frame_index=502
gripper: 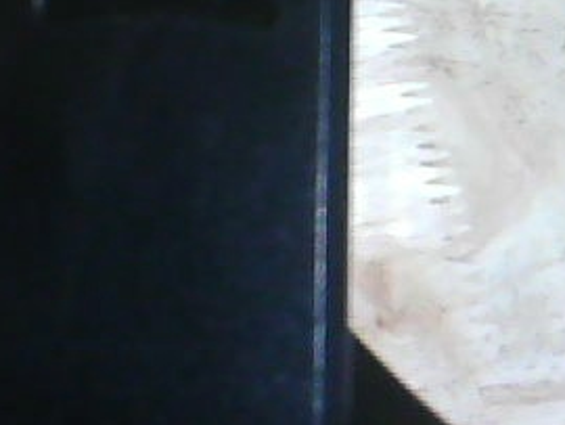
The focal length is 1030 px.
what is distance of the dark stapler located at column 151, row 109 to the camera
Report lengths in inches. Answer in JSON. {"answer_in": 3.1}
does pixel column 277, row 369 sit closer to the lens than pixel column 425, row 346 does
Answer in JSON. {"answer": true}
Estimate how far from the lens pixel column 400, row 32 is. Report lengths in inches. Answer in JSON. {"answer_in": 6.7}
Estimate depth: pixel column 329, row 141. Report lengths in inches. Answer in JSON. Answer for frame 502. {"answer_in": 3.2}
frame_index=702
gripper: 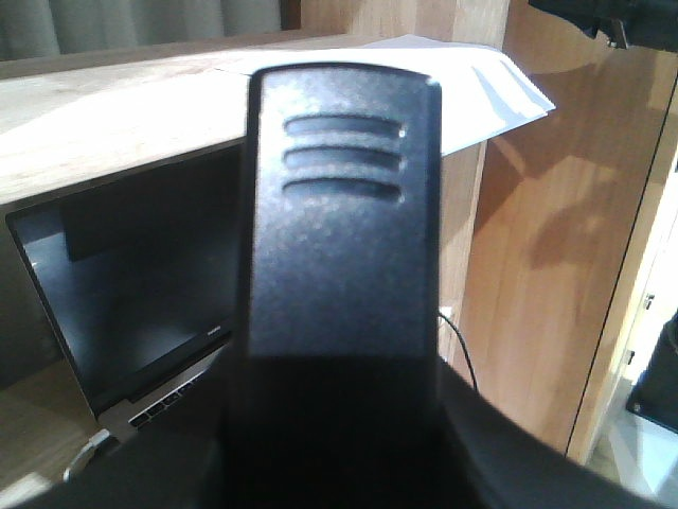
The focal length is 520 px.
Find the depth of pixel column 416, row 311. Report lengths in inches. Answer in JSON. {"answer_in": 3.3}
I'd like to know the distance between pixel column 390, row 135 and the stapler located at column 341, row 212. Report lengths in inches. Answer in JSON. {"answer_in": 0.6}
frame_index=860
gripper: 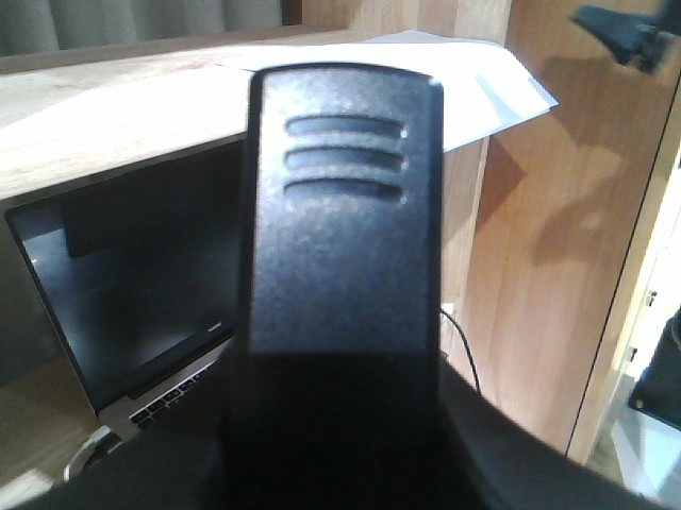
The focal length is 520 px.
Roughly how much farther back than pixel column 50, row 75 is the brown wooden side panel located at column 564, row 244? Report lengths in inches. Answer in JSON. {"answer_in": 15.0}
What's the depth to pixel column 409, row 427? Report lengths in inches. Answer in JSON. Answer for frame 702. {"answer_in": 3.2}
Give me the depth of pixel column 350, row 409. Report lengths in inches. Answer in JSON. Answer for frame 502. {"answer_in": 3.2}
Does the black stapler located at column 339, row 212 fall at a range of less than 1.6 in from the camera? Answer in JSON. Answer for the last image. {"answer": false}
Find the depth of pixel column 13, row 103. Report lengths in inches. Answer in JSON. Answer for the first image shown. {"answer_in": 3.0}
